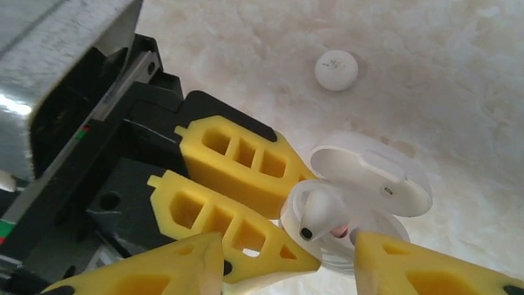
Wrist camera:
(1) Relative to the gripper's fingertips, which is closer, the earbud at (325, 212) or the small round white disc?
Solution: The earbud.
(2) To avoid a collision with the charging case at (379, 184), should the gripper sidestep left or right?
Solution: Left.
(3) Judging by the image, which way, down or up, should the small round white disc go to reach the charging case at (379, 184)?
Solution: Down.
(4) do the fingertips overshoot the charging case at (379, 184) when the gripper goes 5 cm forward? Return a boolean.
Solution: True
